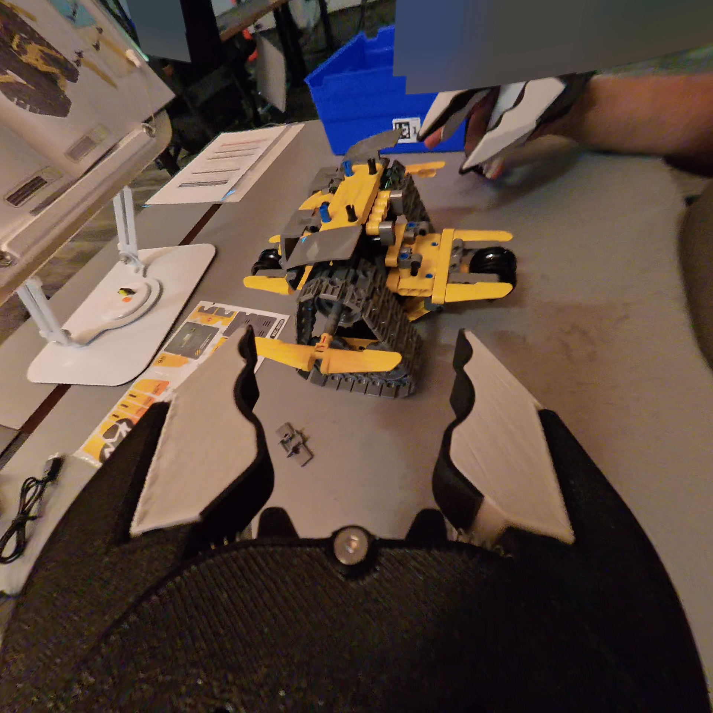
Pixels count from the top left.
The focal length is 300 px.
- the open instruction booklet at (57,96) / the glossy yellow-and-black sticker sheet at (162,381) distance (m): 0.243
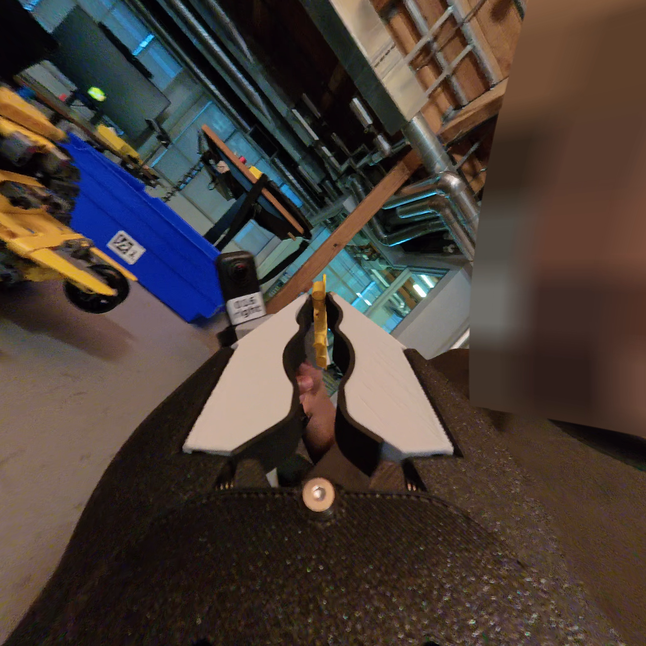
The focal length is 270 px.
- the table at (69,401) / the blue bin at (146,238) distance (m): 0.293
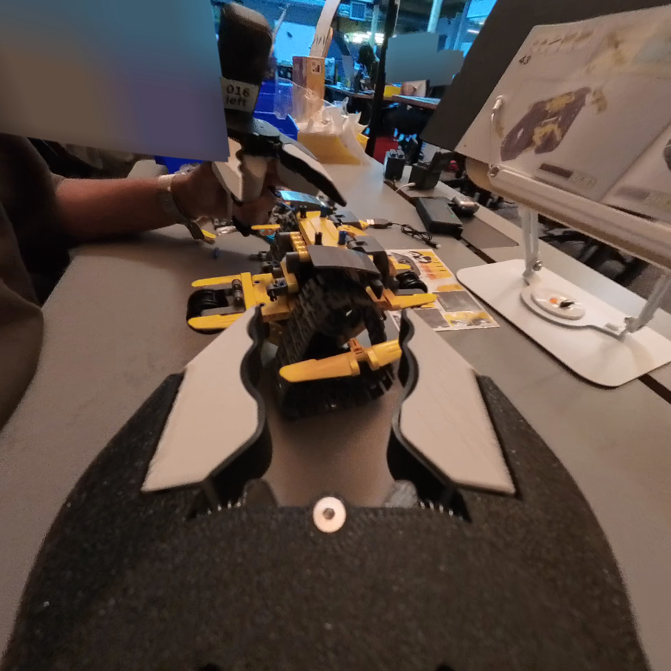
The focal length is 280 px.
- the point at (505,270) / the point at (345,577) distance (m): 0.487
